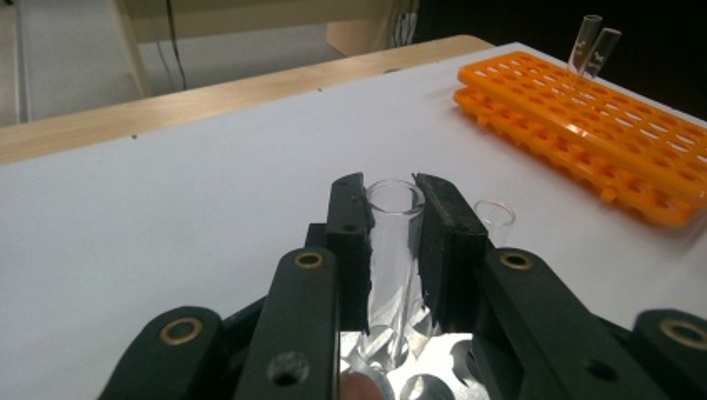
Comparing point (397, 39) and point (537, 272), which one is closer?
point (537, 272)

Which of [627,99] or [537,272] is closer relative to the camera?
[537,272]

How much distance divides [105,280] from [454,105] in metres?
0.376

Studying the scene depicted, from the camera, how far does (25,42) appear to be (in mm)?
1997

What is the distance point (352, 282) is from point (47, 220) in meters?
0.268

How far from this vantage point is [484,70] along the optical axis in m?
0.392

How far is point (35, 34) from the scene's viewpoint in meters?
2.080

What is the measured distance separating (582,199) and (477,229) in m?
0.299

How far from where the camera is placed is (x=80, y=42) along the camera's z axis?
6.745ft

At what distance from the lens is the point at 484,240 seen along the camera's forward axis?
0.258ft

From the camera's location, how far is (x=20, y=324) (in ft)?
0.642

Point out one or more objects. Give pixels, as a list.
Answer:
- glass test tube [396, 242]

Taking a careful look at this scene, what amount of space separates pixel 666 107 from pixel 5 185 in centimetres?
71.0

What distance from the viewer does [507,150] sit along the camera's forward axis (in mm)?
367

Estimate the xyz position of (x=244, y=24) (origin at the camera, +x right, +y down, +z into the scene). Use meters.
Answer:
(-0.442, -0.714, 1.459)

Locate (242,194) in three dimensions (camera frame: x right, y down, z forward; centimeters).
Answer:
(-8.8, -0.5, 28.6)

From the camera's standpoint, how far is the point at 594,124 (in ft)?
1.063

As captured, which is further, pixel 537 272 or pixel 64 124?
pixel 64 124
